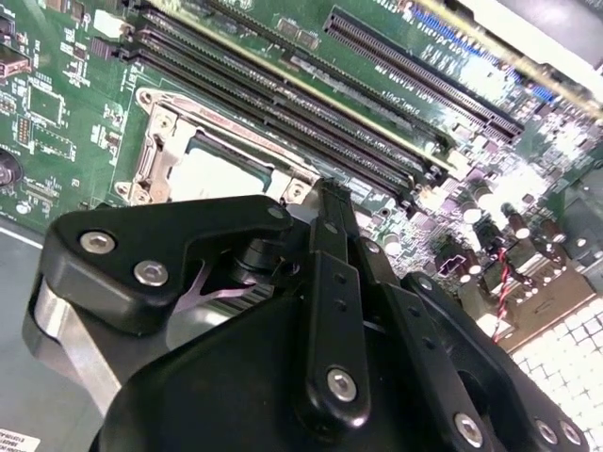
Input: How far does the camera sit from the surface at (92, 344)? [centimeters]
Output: 6.8 cm
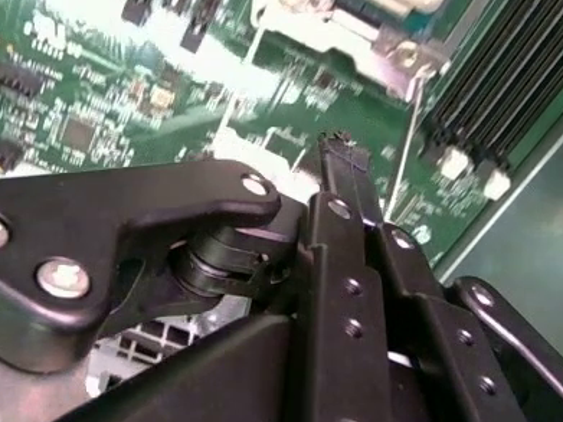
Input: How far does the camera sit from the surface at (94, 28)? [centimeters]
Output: 20.1 cm
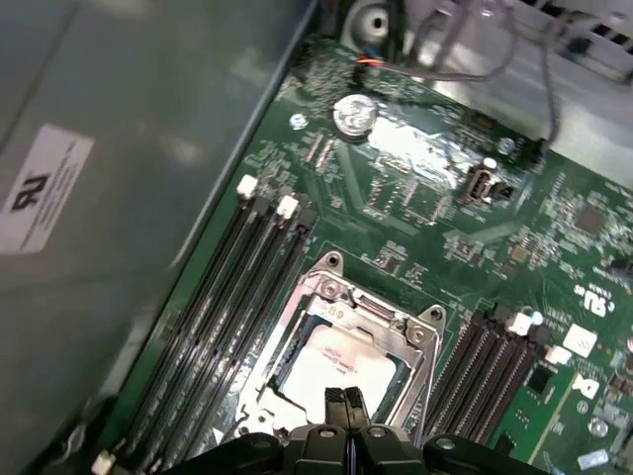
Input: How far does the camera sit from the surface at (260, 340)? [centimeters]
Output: 19.0 cm
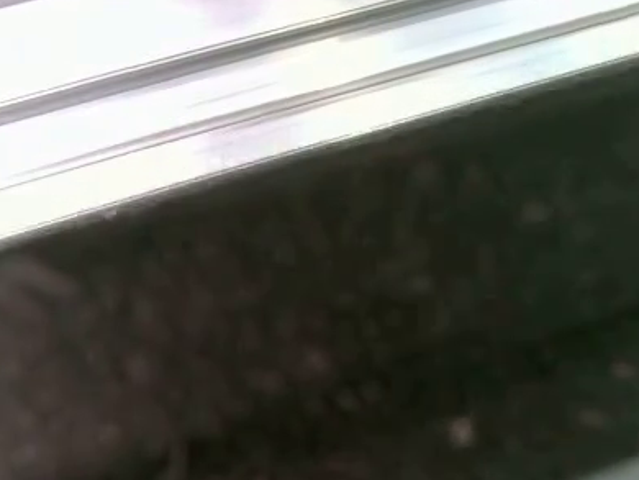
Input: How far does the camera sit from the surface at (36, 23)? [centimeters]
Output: 20.4 cm
